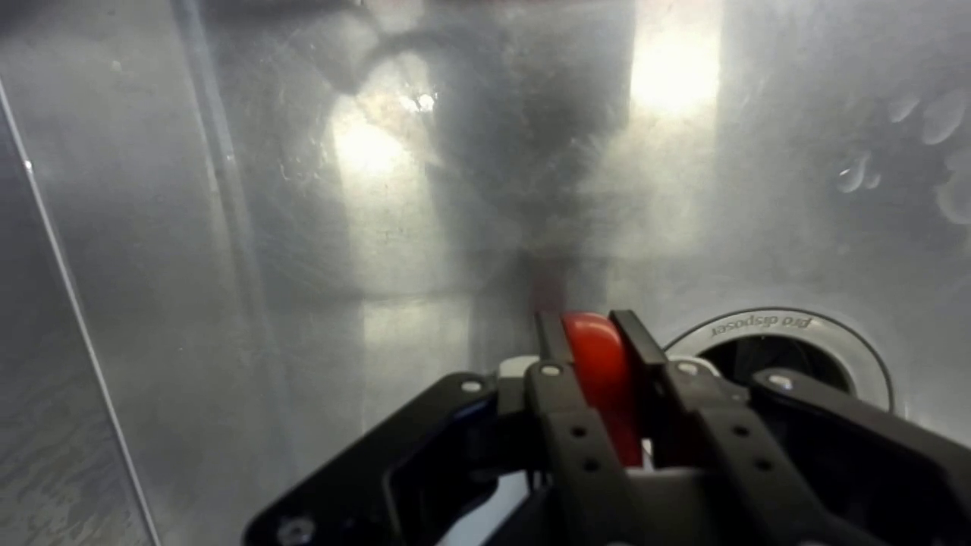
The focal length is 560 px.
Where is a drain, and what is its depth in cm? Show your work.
Position in the image: (756, 340)
Edges: (686, 333), (881, 366)
Size in pixels = √((881 − 686)² + (366 − 333)²) = 198 px
True size ≈ 8.5 cm
Distance = focal length × true size ÷ size in pixels = 560 × 8.5 ÷ 198 = 24.0 cm
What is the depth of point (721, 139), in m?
0.21
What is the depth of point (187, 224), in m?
0.22
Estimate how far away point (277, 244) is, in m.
0.22
